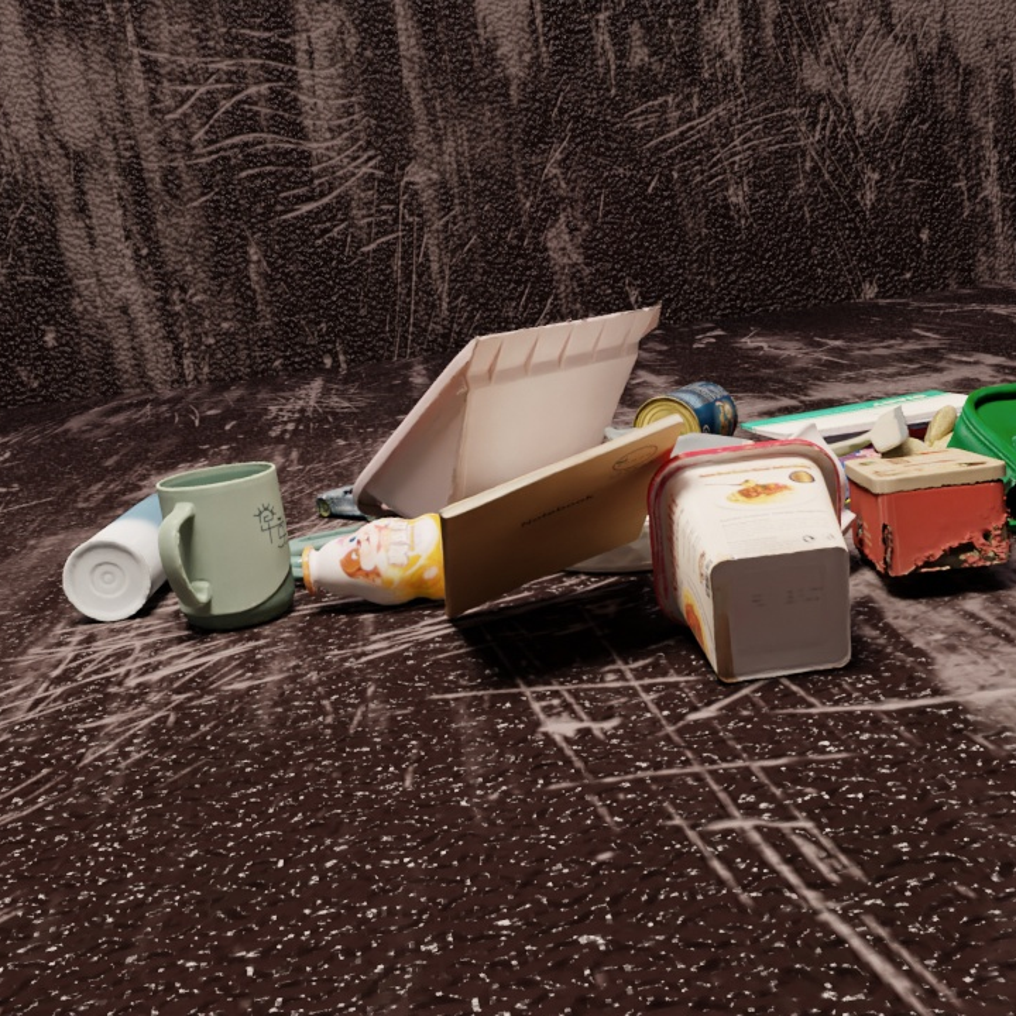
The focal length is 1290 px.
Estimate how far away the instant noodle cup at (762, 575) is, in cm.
74.4
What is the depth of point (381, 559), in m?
0.894
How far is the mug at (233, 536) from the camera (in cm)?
91.6
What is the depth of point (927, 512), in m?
0.843
